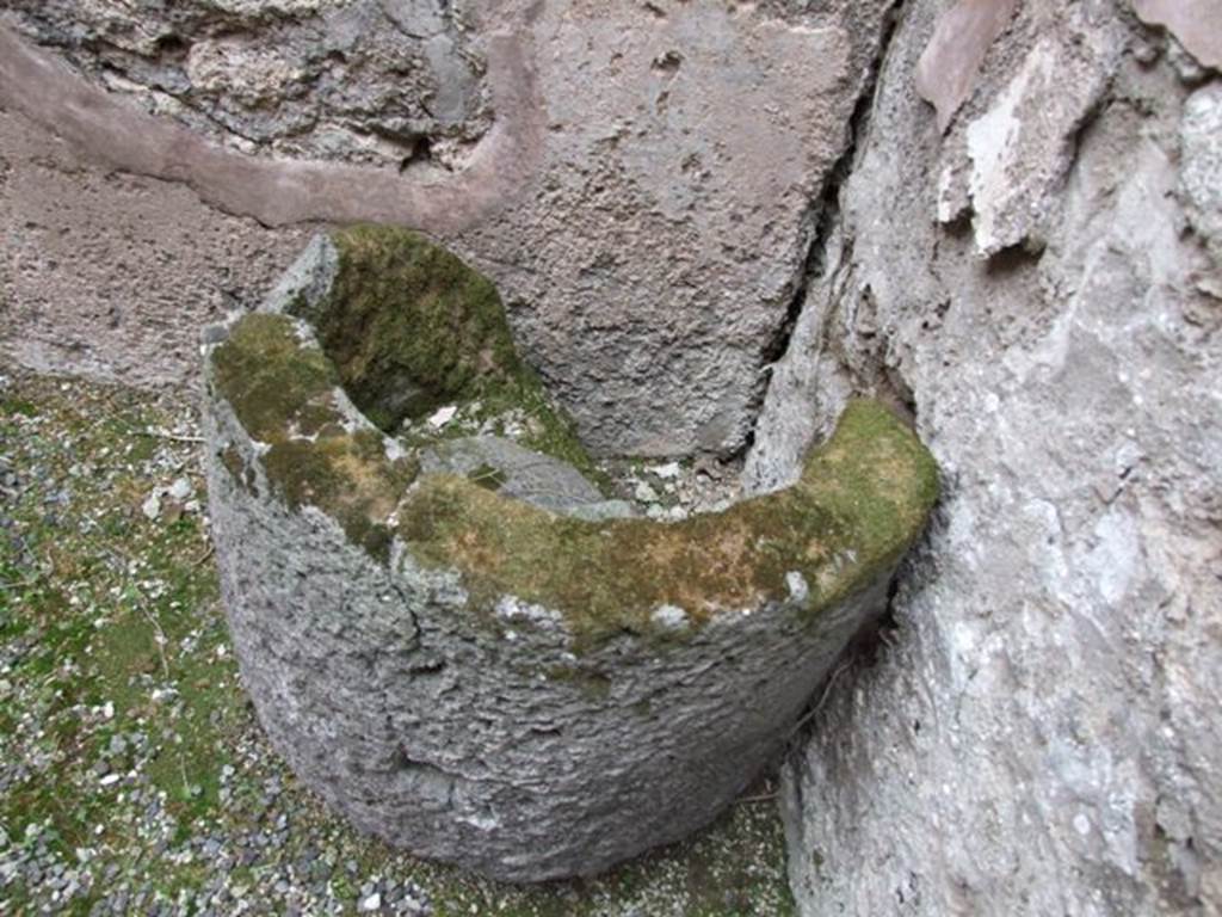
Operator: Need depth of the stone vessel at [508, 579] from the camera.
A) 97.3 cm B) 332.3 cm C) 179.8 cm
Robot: A
